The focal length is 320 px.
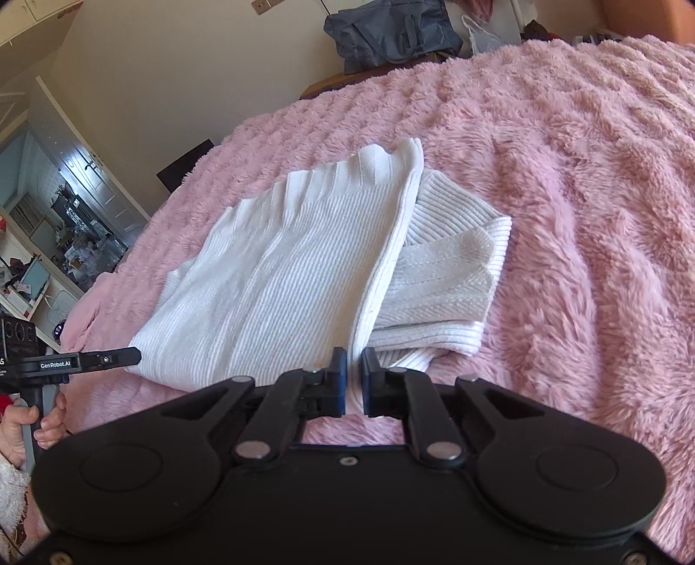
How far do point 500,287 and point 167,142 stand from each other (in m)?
2.463

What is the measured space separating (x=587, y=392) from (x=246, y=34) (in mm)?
1936

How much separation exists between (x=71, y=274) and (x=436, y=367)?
527.0 centimetres

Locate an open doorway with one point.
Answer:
[52, 217]

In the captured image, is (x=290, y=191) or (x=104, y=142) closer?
(x=290, y=191)

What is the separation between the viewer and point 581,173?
0.222 meters

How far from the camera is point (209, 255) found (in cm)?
40.1

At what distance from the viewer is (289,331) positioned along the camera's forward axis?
0.710ft

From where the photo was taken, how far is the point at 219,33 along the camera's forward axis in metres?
1.305

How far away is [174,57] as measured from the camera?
4.679ft

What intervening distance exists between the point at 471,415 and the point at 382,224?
208 mm

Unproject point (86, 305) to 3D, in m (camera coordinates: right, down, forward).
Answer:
(-0.670, 0.067, 0.623)

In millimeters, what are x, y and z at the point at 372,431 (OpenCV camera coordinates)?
(15, 92, 181)

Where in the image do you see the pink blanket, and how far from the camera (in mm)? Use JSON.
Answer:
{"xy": [586, 217], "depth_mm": 199}

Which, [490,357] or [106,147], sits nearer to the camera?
[490,357]

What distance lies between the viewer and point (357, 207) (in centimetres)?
31.2

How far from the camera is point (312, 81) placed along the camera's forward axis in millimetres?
1473

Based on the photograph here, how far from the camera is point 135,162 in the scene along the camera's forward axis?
212.4 centimetres

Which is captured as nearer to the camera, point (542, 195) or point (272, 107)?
point (542, 195)
